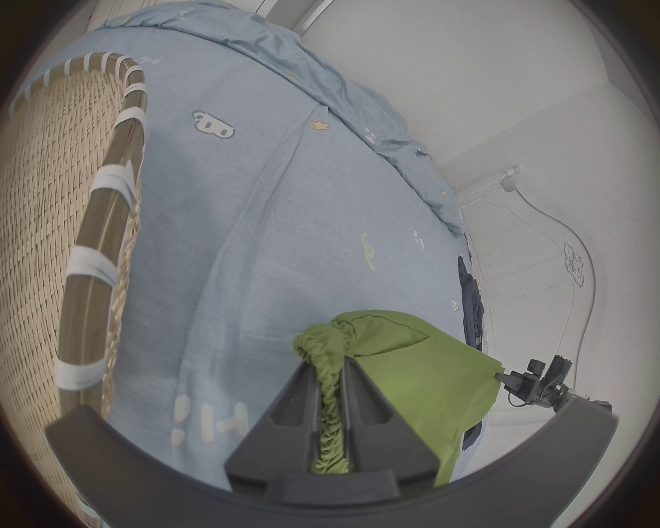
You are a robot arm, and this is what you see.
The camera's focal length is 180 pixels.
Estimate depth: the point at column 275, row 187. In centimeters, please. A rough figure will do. 16 cm
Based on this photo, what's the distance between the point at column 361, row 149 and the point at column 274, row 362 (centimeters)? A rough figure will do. 41 cm
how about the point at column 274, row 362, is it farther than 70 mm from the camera yes
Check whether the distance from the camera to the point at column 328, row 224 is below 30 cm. yes
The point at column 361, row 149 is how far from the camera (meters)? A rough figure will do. 0.34 m
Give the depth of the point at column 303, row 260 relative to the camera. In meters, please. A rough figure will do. 0.16 m
